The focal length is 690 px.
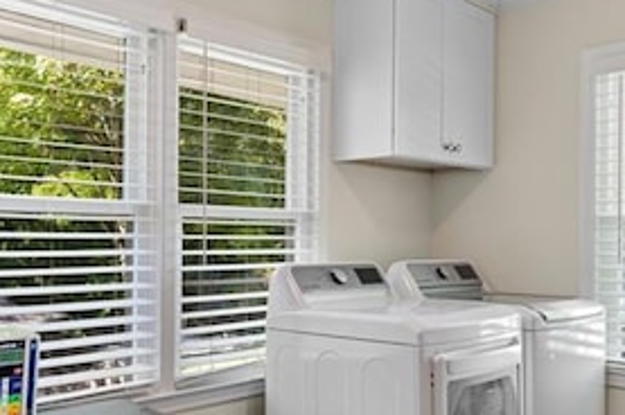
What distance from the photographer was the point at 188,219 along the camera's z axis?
265cm

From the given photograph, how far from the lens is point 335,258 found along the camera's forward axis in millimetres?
3268

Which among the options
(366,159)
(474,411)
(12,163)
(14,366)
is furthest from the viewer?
(366,159)

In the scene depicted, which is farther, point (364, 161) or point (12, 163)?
point (364, 161)

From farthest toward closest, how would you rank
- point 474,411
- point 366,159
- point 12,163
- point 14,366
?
point 366,159, point 474,411, point 12,163, point 14,366

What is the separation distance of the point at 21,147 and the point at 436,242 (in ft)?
8.14

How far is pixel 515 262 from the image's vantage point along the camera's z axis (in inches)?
146

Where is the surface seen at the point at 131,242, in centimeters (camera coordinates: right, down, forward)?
(-67, 13, 246)

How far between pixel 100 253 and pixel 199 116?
719 millimetres

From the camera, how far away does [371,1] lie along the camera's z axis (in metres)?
3.18

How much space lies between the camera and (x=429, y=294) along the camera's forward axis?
10.6 feet

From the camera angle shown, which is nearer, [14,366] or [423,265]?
[14,366]

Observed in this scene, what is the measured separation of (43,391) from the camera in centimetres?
212

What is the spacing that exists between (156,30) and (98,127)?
0.44 m

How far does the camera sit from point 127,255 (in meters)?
2.43

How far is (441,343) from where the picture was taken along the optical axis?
7.65 feet

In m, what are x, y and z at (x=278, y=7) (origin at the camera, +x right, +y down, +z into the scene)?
(-0.17, -0.86, 3.06)

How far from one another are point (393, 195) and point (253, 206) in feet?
3.26

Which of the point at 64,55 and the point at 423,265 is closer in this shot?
the point at 64,55

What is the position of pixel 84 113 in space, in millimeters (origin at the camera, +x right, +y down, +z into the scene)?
(-793, -327, 2308)

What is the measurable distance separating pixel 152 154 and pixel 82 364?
2.64 ft

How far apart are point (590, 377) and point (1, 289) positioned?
2482mm

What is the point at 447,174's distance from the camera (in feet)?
12.9
